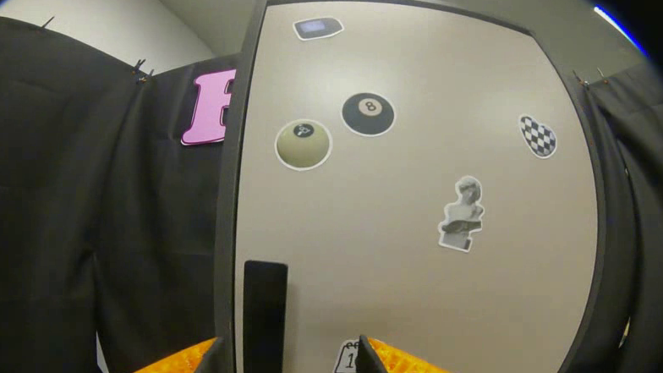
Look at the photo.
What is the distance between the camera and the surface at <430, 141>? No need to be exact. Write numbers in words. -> Two hundred sixteen millimetres.
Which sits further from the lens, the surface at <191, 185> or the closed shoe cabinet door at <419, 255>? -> The surface at <191, 185>.
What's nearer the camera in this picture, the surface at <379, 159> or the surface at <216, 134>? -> The surface at <379, 159>.
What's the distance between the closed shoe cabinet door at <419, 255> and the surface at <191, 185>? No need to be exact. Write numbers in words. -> Seven hundred twelve millimetres.
